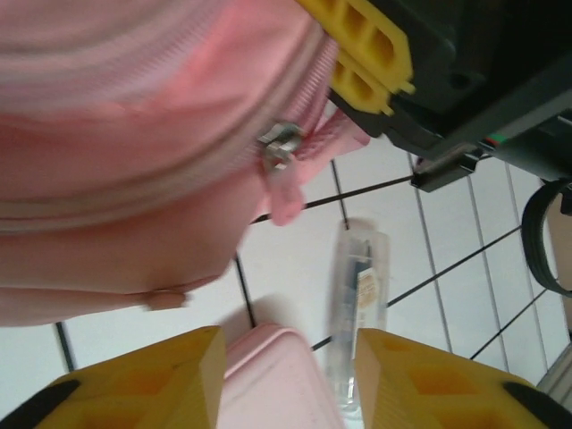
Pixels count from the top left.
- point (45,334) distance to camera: 16.4 cm.
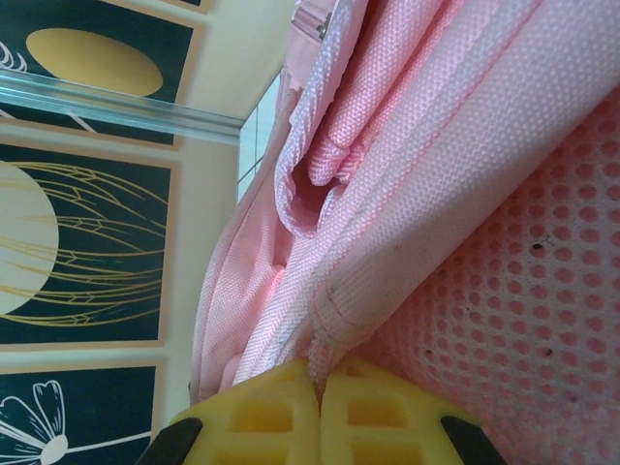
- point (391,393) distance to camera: 7.1 cm.
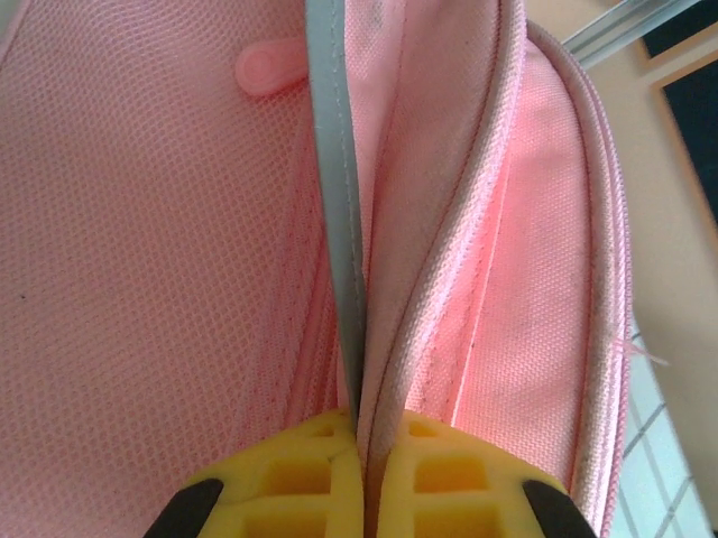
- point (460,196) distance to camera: 8.4 cm.
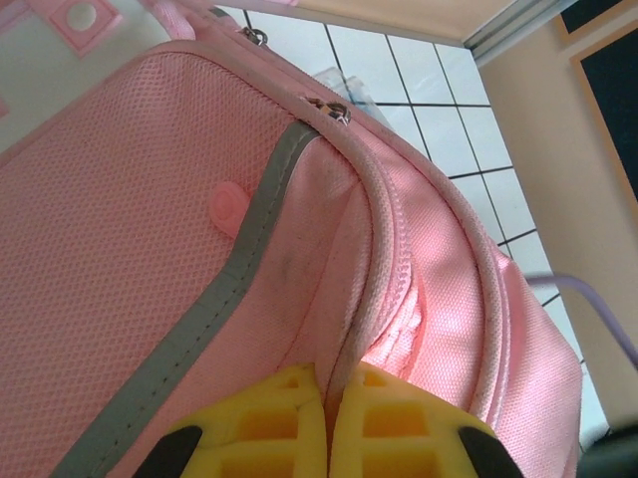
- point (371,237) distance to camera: 8.6 cm.
